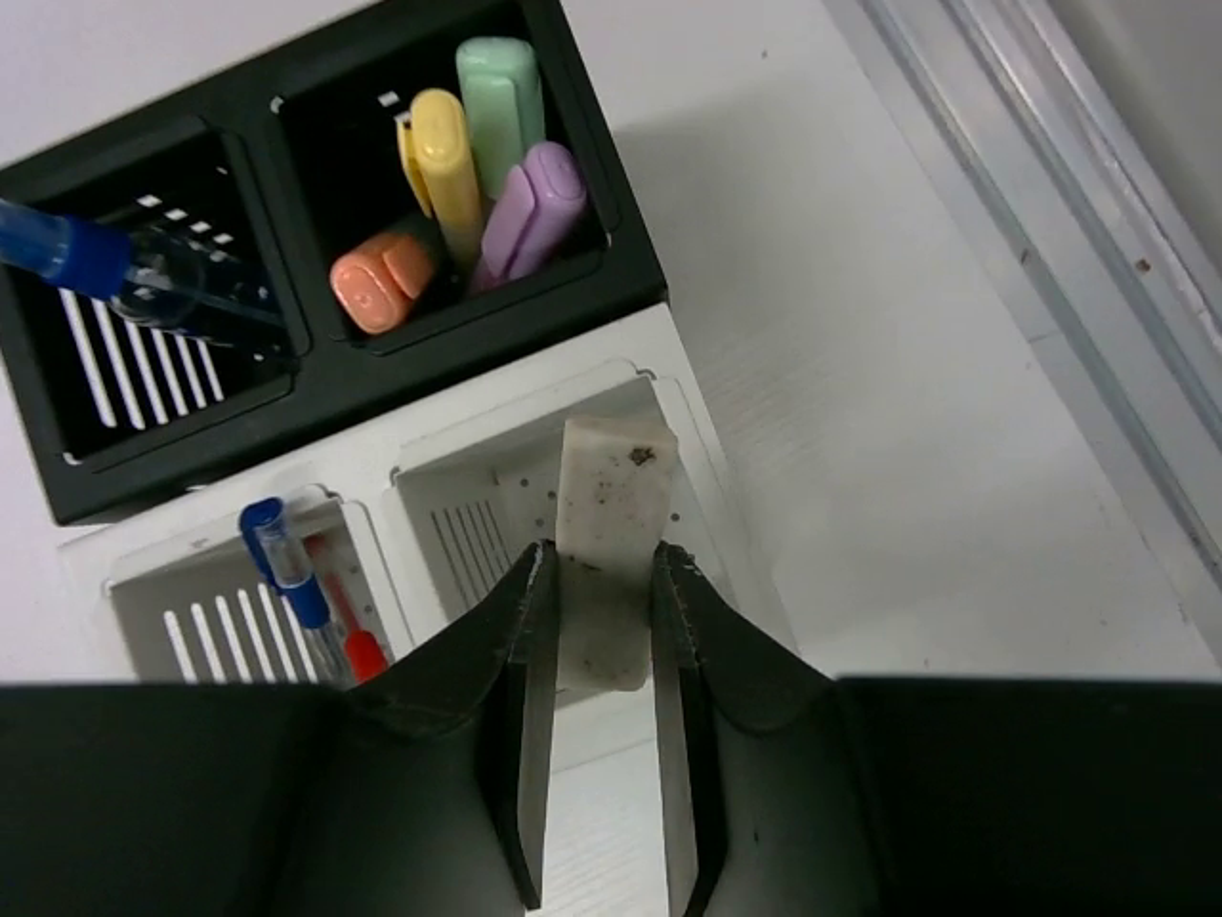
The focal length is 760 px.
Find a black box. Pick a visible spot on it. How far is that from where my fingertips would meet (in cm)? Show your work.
Where the fingertips would meet: pixel (604, 560), depth ≈ 14.9 cm
Black box: pixel (270, 157), depth ≈ 20.8 cm
Ahead = object depth - fingertip depth = 20.8 - 14.9 = 5.9 cm
Right of the fingertips ≈ -9.3 cm
Down from the fingertips ≈ -10.4 cm
Distance = √(ahead² + right² + down²) = √(5.9² + (-9.3)² + (-10.4)²) = 15.1 cm
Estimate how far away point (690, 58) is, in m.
0.325
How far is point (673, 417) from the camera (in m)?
0.194
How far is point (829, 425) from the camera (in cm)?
31.6
